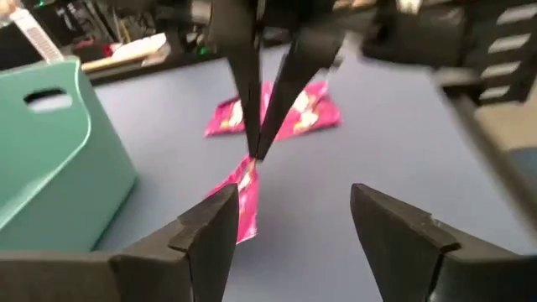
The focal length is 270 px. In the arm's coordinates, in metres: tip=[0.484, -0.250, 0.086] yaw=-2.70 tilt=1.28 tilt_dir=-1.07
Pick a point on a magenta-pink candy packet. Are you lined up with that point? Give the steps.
Magenta-pink candy packet: pixel (243, 176)
Going straight down, the gripper lands at: (317, 297)
Offset right in the image ~ -0.034 m
Offset up in the image ~ 0.052 m
Image right, in the arm's axes = (cos(yaw), sin(yaw)) = (cos(-2.70), sin(-2.70)) = (-0.904, -0.427)
Image up, in the arm's axes = (-sin(yaw), cos(yaw)) = (0.427, -0.904)
Move = offset right * image right + offset up * image up = -0.034 * (-0.904, -0.427) + 0.052 * (0.427, -0.904) = (0.053, -0.032) m
New position = tip + move = (0.484, -0.250) + (0.053, -0.032) = (0.537, -0.282) m
Length of the move = sqrt(0.053**2 + (-0.032)**2) = 0.062 m
Lined up (within 0.02 m)? 0.062 >= 0.02, so no
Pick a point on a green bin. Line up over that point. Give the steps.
Green bin: pixel (68, 174)
Going straight down, the gripper lands at: (317, 297)
Offset right in the image ~ -0.167 m
Offset up in the image ~ 0.072 m
Image right, in the arm's axes = (cos(yaw), sin(yaw)) = (cos(-2.70), sin(-2.70)) = (-0.904, -0.427)
Image up, in the arm's axes = (-sin(yaw), cos(yaw)) = (0.427, -0.904)
Move = offset right * image right + offset up * image up = -0.167 * (-0.904, -0.427) + 0.072 * (0.427, -0.904) = (0.182, 0.006) m
New position = tip + move = (0.484, -0.250) + (0.182, 0.006) = (0.666, -0.244) m
Length of the move = sqrt(0.182**2 + 0.006**2) = 0.182 m
Lined up to begin with (within 0.02 m)? 0.182 >= 0.02, so no
